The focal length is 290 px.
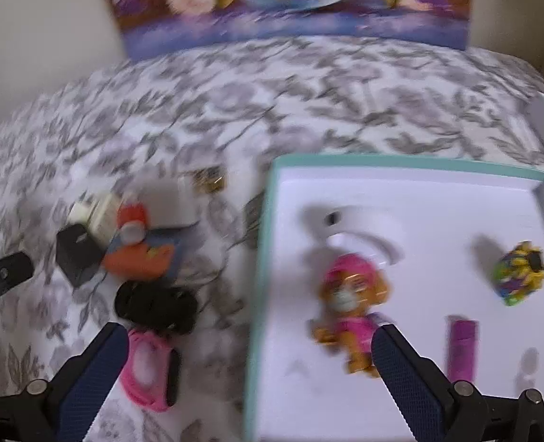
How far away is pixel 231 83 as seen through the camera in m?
0.351

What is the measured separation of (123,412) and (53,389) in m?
0.174

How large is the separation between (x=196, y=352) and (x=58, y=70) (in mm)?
700

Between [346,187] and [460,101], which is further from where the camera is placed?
[460,101]

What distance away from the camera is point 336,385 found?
0.174 metres

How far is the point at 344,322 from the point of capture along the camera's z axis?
17.3 centimetres

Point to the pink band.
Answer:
(149,370)

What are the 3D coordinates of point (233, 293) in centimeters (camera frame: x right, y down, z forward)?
(-2.9, 5.6, 21.9)

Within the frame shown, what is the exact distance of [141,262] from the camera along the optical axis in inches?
8.66

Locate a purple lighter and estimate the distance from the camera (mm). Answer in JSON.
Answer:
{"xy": [463, 354], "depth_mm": 160}

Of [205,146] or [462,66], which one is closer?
[205,146]

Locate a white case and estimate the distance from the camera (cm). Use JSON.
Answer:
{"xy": [356, 232], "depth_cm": 18.4}

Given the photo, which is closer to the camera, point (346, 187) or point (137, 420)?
point (137, 420)

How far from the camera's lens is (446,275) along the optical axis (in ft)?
0.650

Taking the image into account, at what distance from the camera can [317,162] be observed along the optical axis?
0.239 m

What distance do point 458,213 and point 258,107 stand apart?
0.768 feet

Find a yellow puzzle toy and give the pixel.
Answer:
(520,273)

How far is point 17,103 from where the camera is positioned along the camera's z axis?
0.544 meters

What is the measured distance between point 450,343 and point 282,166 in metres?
0.195

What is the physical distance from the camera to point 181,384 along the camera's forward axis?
18.8cm

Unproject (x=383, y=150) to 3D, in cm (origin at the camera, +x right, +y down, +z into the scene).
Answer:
(10.9, -6.9, 26.5)

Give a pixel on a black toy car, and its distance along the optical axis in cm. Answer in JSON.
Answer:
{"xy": [154, 304], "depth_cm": 19.7}
